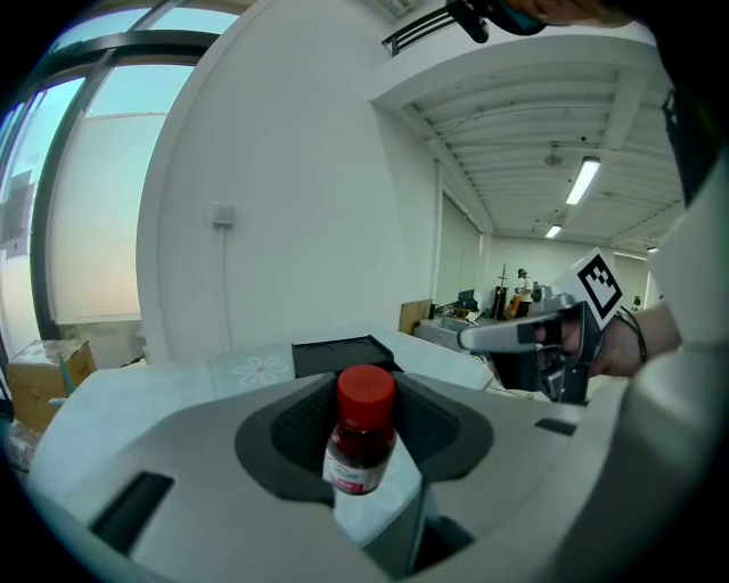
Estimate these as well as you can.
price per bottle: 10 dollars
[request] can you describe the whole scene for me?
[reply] it's a fisheye view of a bright room with white walls, tall windows on the left and a table covered with a pale cloth. a gripper in front has hold of something, and a person's hand on the right is holding another device with a black and white square marker on it. there's more clutter in the background under the ceiling lights.
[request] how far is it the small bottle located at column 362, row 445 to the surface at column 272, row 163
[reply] 0.98 meters
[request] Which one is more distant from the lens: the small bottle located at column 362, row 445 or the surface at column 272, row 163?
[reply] The surface at column 272, row 163
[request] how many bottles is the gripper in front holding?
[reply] it's holding one bottle.
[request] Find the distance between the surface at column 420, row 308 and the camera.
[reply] 1.74 meters
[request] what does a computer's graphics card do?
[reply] it handles drawing the images and video that show up on the screen.
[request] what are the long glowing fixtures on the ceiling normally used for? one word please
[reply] lighting
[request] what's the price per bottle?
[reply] 10 dollars
